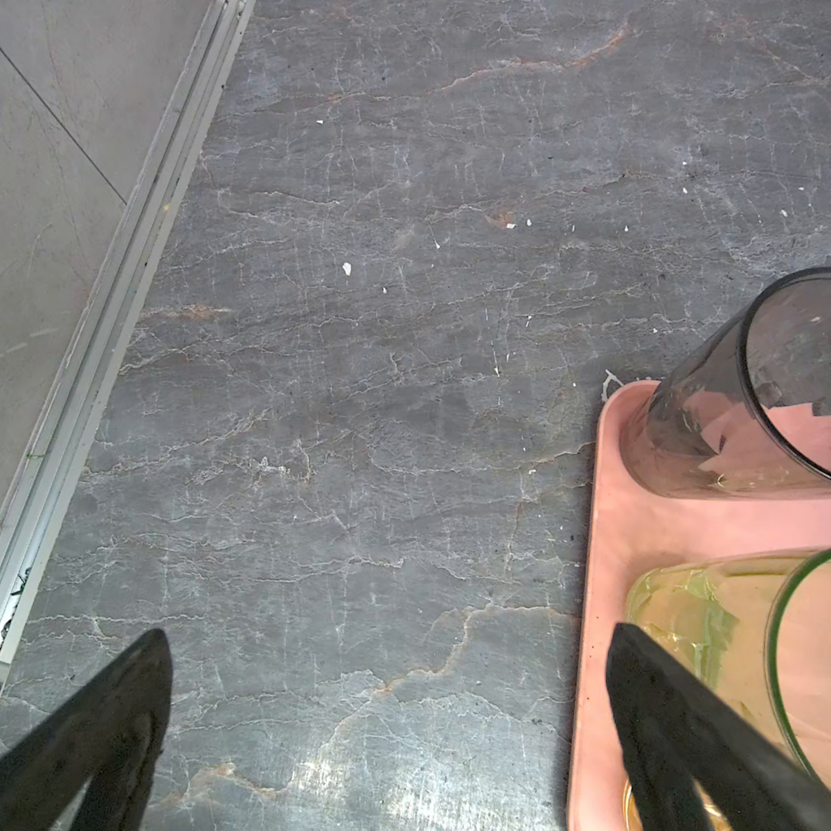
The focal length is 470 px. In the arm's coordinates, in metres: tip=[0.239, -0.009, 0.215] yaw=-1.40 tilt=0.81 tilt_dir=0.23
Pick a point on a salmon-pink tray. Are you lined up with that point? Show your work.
Salmon-pink tray: pixel (647, 532)
Where the gripper would land if lowered straight down: (404, 602)
Offset right in the image ~ 0.153 m
Offset up in the image ~ 0.038 m
Image right, in the arm's axes = (cos(yaw), sin(yaw)) = (cos(-1.40), sin(-1.40)) = (0.170, -0.985)
Image up, in the arm's axes = (-sin(yaw), cos(yaw)) = (0.985, 0.170)
Move = offset right * image right + offset up * image up = 0.153 * (0.170, -0.985) + 0.038 * (0.985, 0.170) = (0.063, -0.144) m
New position = tip + move = (0.239, -0.009) + (0.063, -0.144) = (0.302, -0.153) m
Distance to move = sqrt(0.063**2 + (-0.144)**2) = 0.157 m
Lined up (within 0.02 m)? 0.157 >= 0.02, so no
